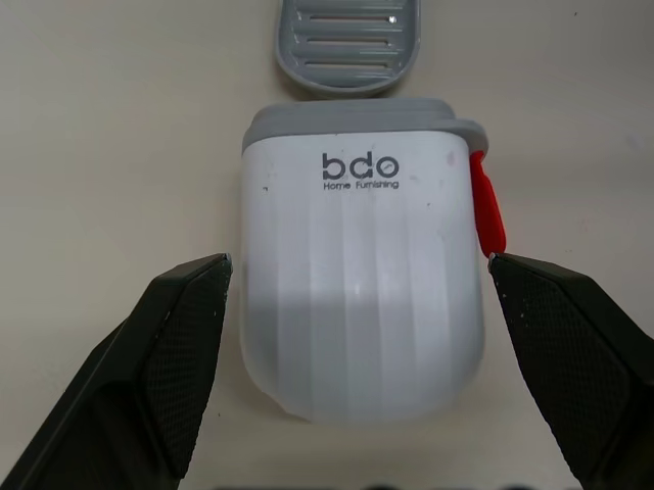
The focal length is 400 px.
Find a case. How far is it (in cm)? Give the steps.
Pixel: (360, 297)
Endpoints: (372, 99), (372, 423)
Size in the image = 423 - 99 = 324 px
Real size: about 8.1 cm
Distance from the camera = focal length * real size / size in the image = 400 * 8.1 / 324 = 10.0 cm
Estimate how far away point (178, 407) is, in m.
0.068
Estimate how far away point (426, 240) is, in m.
0.097
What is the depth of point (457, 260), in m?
0.097
